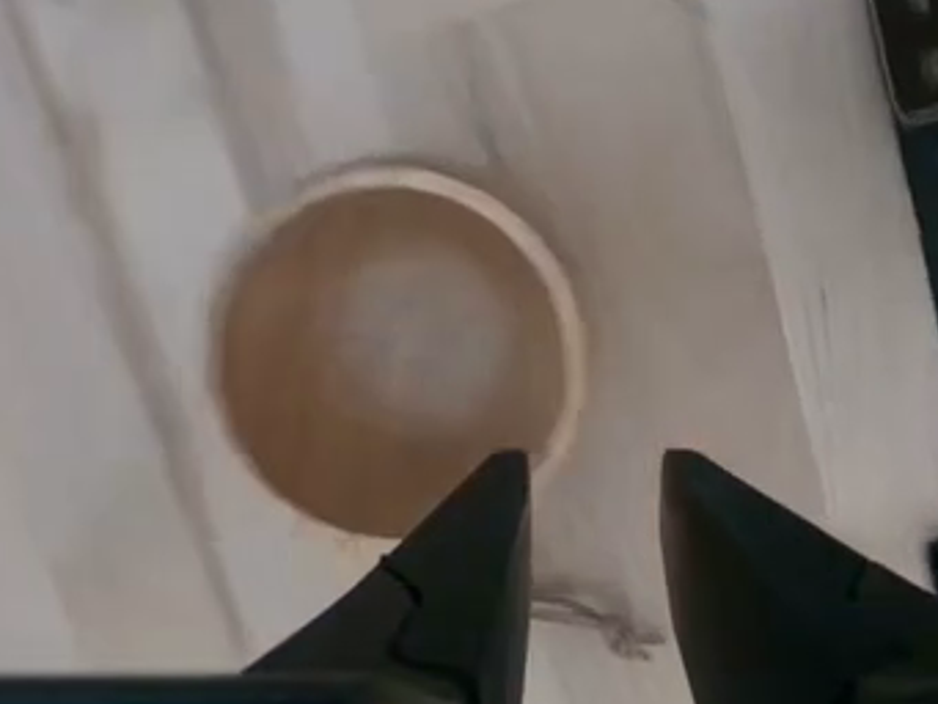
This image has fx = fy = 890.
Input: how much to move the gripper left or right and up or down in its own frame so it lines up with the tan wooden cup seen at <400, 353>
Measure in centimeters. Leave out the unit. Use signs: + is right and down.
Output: (-4.5, 3.7)
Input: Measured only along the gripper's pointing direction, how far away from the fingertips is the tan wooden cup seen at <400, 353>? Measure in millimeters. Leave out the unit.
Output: 148
